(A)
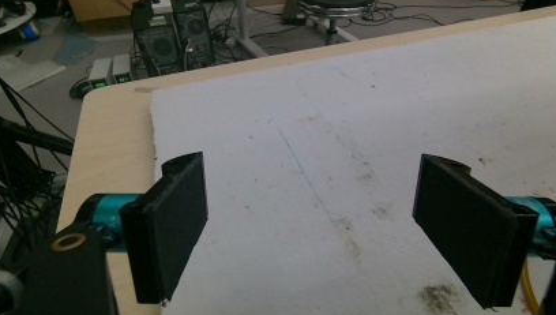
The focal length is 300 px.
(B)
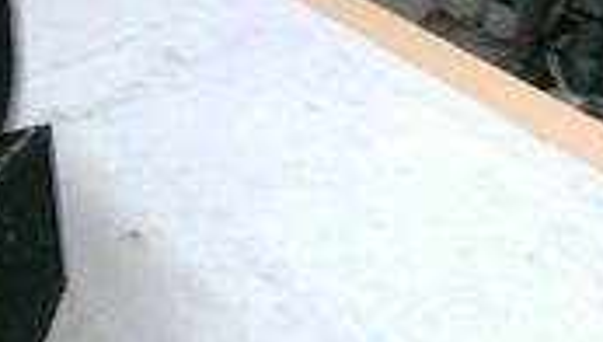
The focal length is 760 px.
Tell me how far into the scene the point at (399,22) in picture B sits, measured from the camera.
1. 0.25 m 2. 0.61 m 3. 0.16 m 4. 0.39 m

2

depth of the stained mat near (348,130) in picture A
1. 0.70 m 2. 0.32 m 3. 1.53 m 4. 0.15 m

2

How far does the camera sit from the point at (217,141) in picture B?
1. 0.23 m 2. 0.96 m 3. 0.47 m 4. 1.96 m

3

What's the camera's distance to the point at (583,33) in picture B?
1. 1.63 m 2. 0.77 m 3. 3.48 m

1

